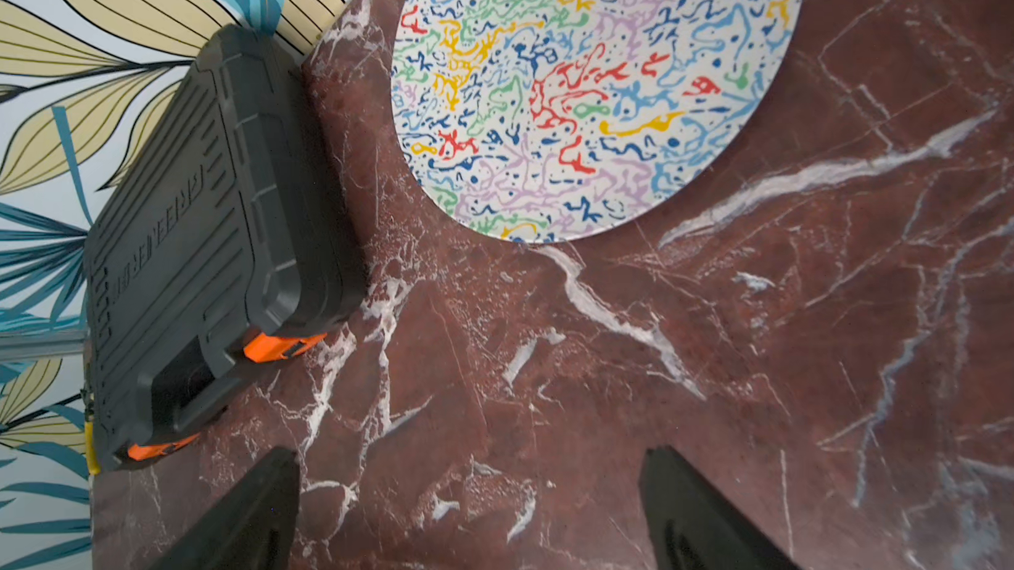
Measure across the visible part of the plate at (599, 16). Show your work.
Physical size ≈ 25.2 cm
Opposite edges: (393, 54), (784, 54)
Apparent size = 784 − 393 = 391 px
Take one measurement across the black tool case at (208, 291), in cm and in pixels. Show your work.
Physical size ≈ 39.4 cm
Opposite edges: (101, 467), (315, 119)
Apparent size = √((315 − 101)² + (467 − 119)²) = 409 px
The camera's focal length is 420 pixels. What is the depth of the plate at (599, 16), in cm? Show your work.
Depth = focal length × physical size ÷ apparent size = 420 × 25.2 ÷ 391 = 27.1 cm
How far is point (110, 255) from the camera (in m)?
0.465
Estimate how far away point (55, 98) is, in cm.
40.1
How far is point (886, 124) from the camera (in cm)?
18.2
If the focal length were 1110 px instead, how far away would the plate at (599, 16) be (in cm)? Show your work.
Depth = focal length × physical size ÷ apparent size = 1110 × 25.2 ÷ 391 = 71.5 cm
